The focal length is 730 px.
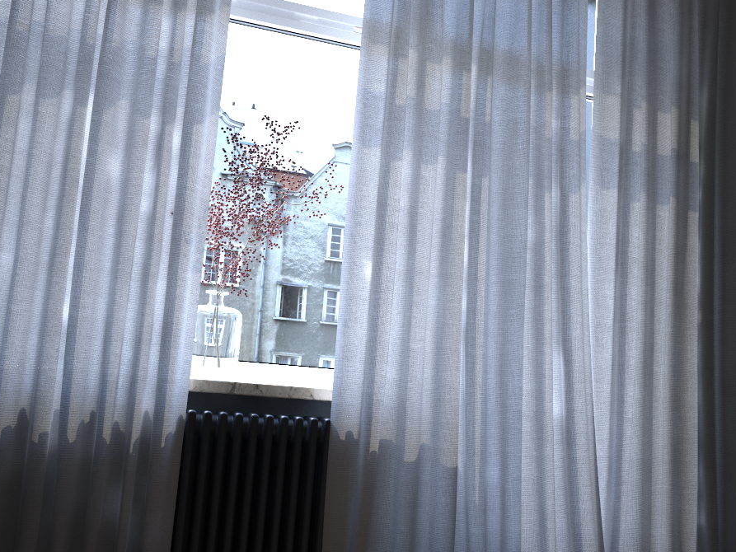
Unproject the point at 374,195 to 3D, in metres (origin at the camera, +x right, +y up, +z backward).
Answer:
(0.02, 0.26, -2.36)

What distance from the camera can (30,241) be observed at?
2016 millimetres

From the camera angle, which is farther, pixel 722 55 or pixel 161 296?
pixel 722 55

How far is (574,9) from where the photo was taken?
2644 mm

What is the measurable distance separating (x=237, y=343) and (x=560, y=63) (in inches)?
59.1

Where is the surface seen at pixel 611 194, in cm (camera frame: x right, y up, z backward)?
(88, 29, -263)

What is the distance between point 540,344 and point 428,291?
0.41 meters

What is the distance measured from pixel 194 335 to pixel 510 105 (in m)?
1.32

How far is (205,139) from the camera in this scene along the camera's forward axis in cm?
222

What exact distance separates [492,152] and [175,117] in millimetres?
1049

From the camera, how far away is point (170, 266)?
6.93 feet

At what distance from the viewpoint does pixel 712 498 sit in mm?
2545

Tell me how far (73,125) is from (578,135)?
165 cm

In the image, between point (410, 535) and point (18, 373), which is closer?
point (18, 373)

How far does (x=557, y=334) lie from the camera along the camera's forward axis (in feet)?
8.14

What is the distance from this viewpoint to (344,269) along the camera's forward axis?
2317mm

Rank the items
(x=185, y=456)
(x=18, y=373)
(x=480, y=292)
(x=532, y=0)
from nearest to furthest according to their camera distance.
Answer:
(x=18, y=373)
(x=185, y=456)
(x=480, y=292)
(x=532, y=0)

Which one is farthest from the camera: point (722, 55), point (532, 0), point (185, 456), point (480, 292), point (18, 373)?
point (722, 55)

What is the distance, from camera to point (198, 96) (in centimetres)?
220

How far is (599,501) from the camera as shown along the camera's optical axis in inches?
96.0

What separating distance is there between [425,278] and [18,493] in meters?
1.33

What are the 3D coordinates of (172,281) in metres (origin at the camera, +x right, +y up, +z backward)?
(-0.56, -0.02, -2.11)

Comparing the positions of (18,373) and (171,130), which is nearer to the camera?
(18,373)
